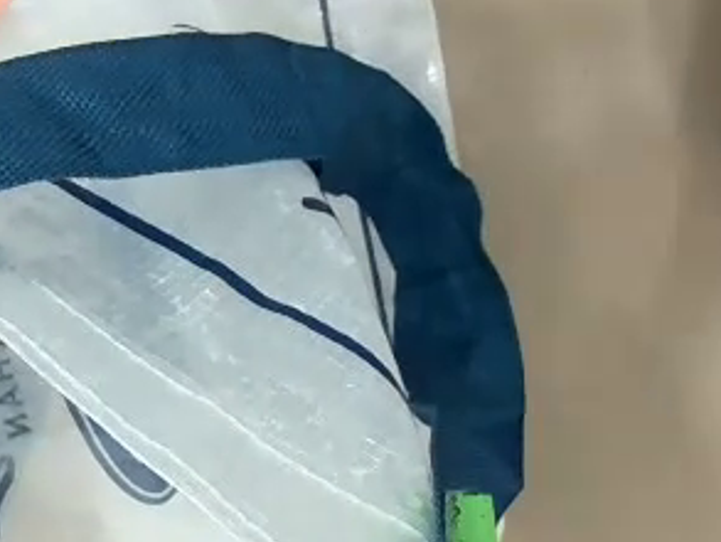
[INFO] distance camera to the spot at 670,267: 31.2 centimeters
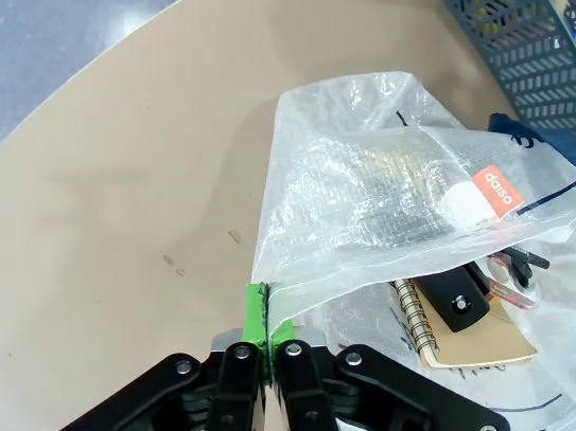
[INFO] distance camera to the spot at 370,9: 32.3 centimeters
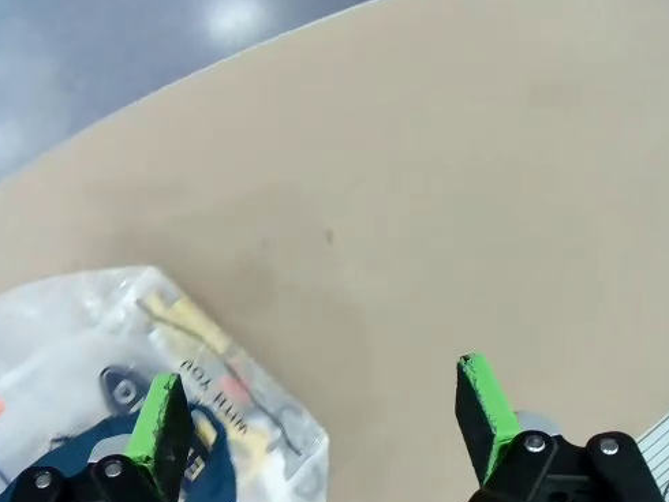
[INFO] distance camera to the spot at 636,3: 47.6 centimeters
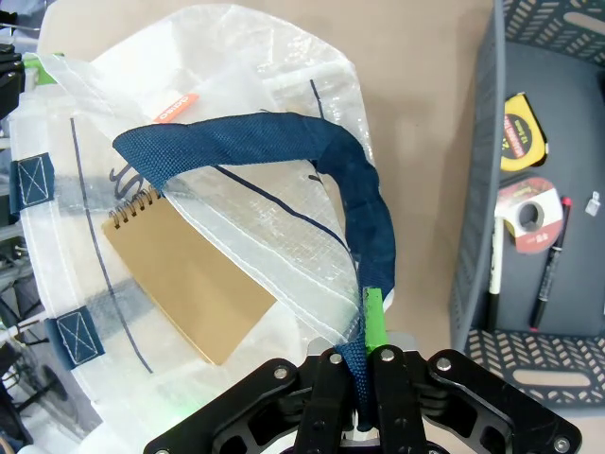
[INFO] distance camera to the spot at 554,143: 25.7 centimeters
